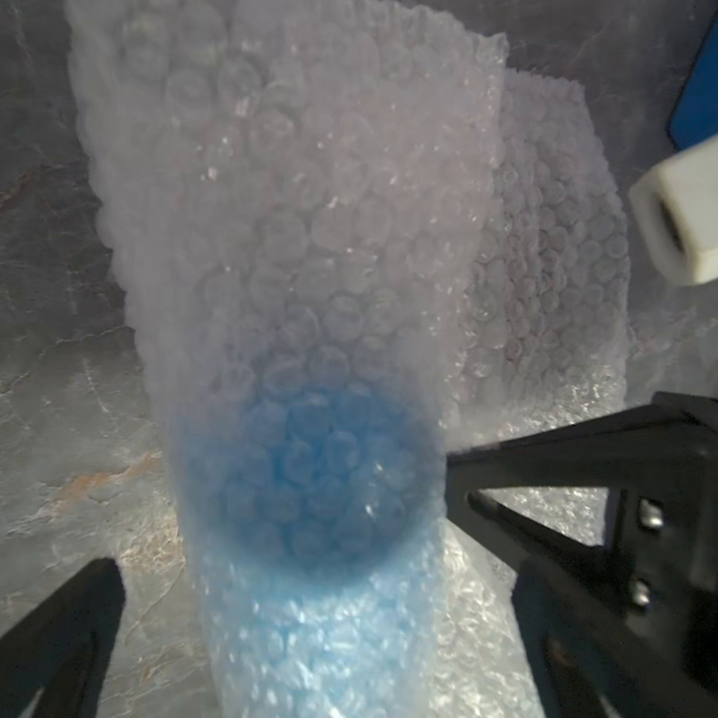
From the wrist cam's point of view, where is the bubble wrap seen at column 321, row 243 relative to the gripper's aim, horizontally and vertically, in centimetres? Round it. right 0 centimeters, then up 7 centimeters
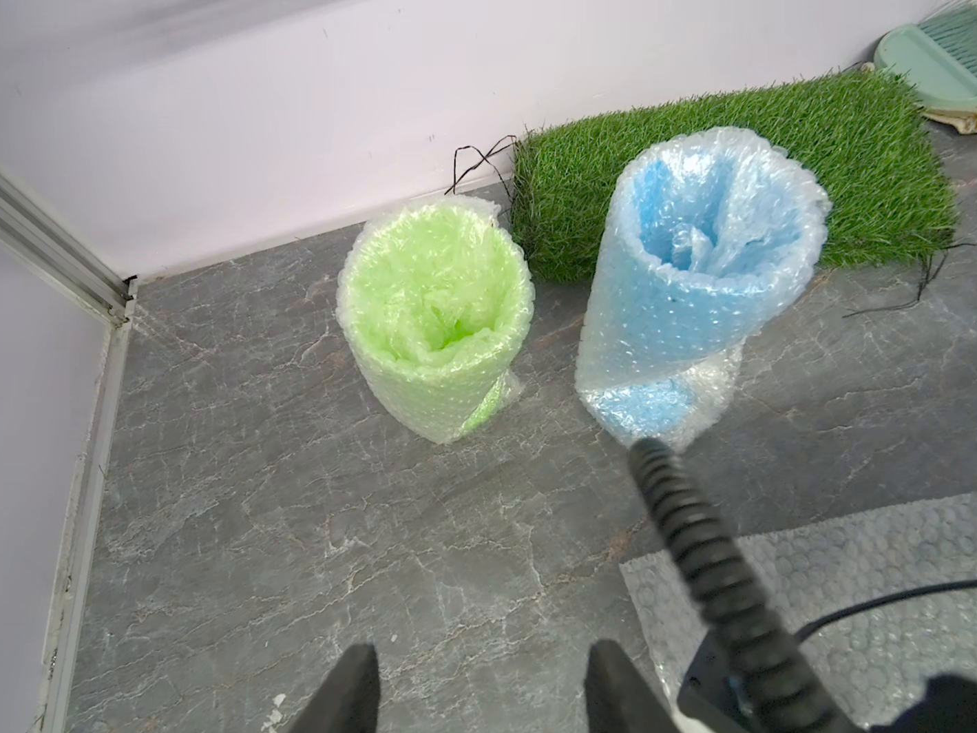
From the wrist cam's point of view, where is the bubble wrap seen at column 716, row 233 relative to the gripper's aim, horizontally and vertically, in centimetres? Round it. right 12 centimeters, then up 6 centimeters
